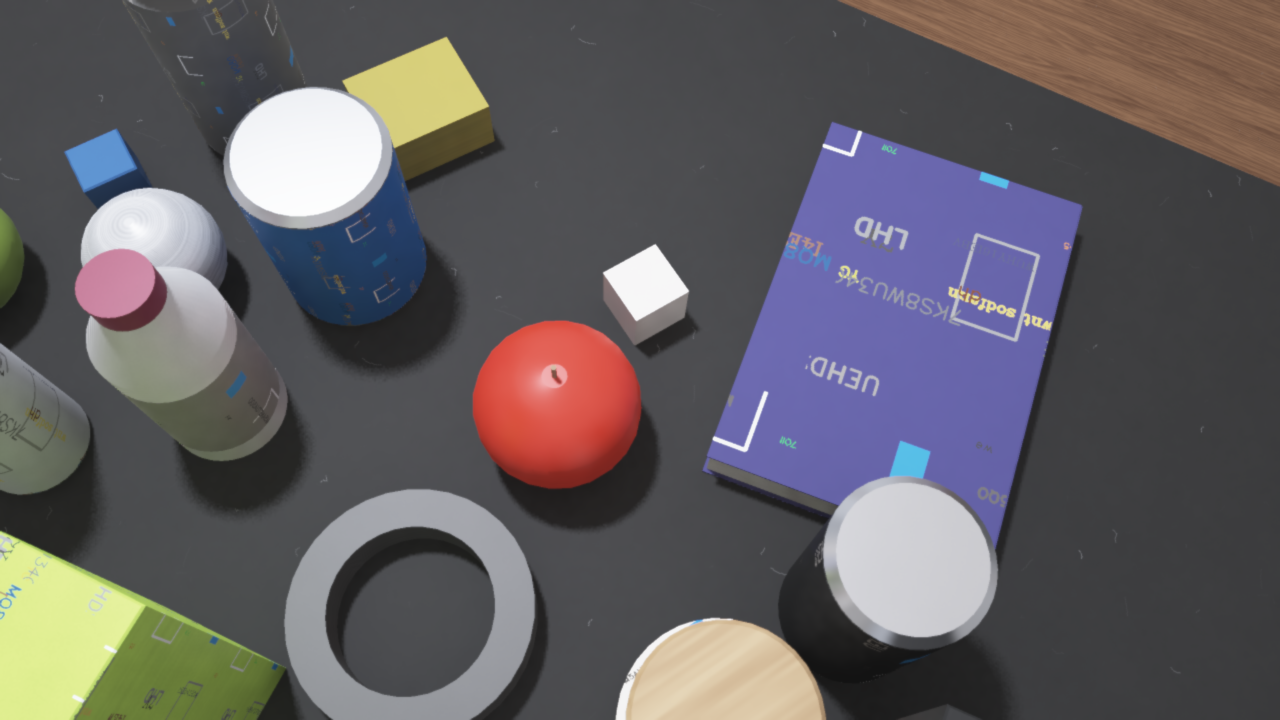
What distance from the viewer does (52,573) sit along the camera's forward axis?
0.347 metres

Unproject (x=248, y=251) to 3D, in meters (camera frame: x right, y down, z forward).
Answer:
(-0.210, -0.058, 0.580)

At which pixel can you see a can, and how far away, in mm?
(328, 203), 467 mm

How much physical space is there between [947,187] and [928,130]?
2.34 inches

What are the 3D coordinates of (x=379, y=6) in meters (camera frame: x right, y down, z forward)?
(-0.156, -0.211, 0.645)

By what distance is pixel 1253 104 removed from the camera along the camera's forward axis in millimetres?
1611

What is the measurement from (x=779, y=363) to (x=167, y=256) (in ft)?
0.980

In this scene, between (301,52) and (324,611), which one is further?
(301,52)

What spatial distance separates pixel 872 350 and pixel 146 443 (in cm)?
36.5

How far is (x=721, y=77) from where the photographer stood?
63.4cm

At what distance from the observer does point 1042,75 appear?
1.619m

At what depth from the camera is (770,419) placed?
0.526 metres

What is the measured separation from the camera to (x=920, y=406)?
531 mm

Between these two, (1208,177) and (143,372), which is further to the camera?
(1208,177)

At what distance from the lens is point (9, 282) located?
0.536 meters

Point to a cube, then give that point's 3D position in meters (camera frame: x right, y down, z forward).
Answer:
[107,168], at (-0.278, -0.100, 0.564)

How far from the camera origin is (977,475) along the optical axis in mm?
518

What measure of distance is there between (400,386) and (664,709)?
0.234 m

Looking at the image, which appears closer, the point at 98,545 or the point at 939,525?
the point at 939,525
